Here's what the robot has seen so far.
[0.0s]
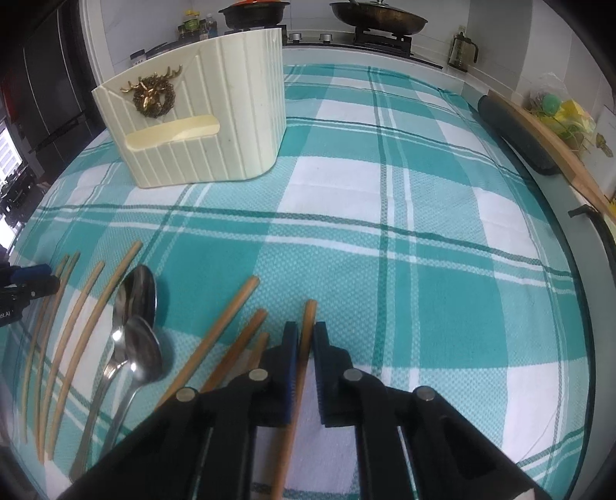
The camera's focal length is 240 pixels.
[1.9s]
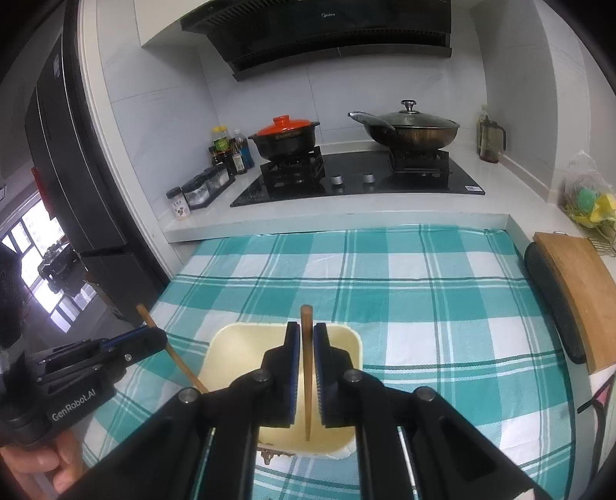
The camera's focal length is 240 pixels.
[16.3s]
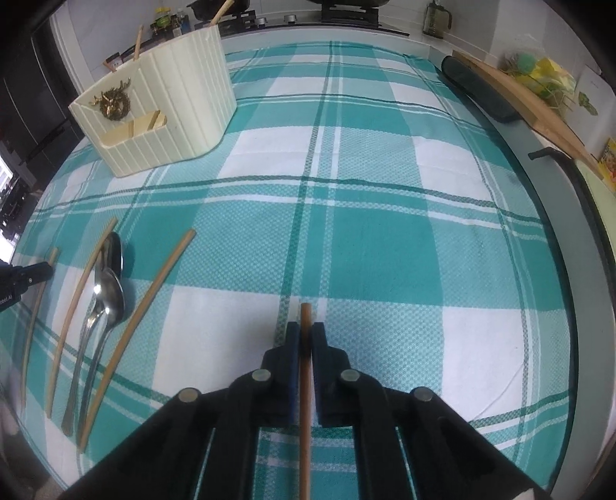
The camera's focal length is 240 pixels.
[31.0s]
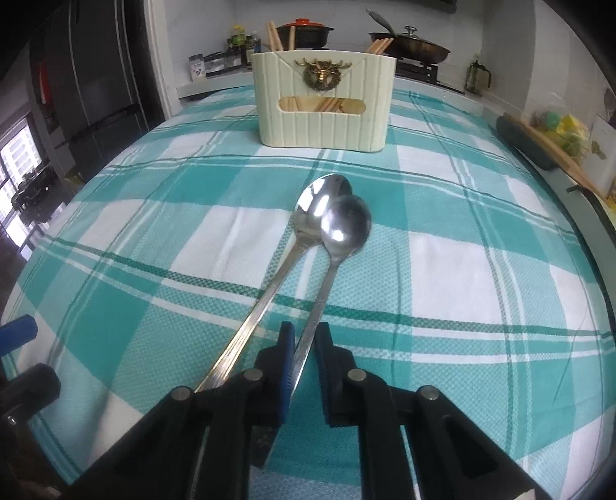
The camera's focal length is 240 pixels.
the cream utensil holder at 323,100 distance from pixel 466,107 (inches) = 23
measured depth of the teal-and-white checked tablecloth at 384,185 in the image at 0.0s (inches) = 7
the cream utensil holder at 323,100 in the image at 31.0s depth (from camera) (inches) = 8
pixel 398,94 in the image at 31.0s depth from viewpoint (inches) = 19
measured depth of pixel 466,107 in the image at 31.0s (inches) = 18
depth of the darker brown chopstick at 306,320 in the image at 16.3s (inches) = 5
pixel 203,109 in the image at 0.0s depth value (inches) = 5
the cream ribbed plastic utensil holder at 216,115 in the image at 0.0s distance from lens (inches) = 5
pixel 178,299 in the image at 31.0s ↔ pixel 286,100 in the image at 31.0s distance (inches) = 9
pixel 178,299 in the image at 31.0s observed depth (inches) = 5
